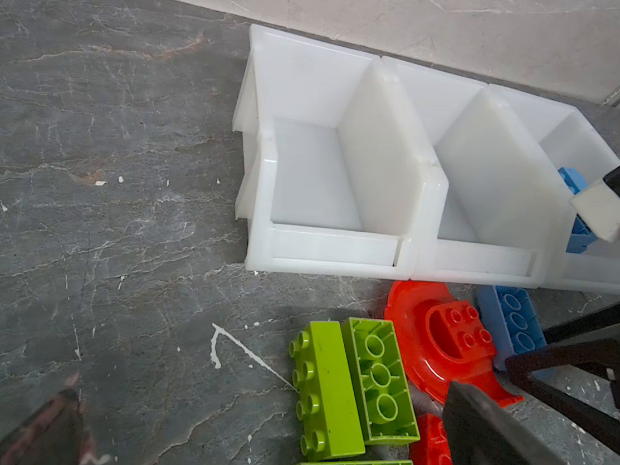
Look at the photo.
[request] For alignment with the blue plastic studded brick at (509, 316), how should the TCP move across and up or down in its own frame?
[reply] 7.0 inches right, 4.0 inches down
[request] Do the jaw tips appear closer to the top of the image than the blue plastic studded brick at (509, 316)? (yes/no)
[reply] No
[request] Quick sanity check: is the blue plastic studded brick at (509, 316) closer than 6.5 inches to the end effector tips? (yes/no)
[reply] No
